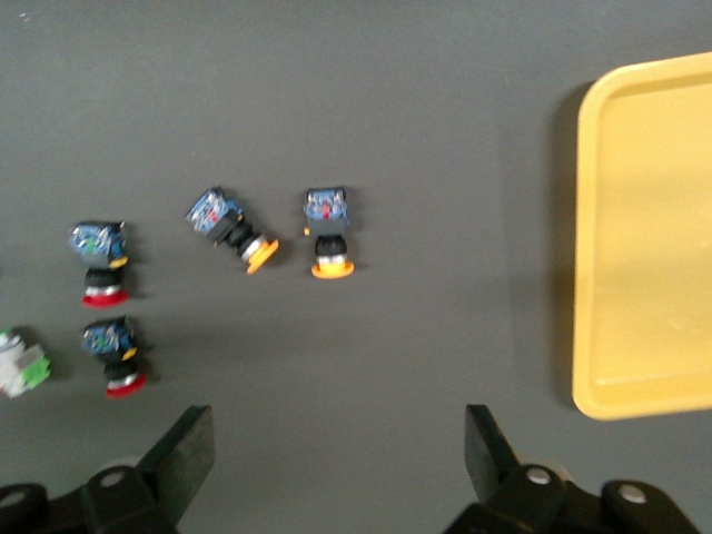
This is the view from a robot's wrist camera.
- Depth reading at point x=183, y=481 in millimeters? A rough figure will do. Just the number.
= 127
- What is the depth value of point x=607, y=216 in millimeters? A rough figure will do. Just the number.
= 391
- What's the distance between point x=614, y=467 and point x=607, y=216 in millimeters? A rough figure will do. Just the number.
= 305
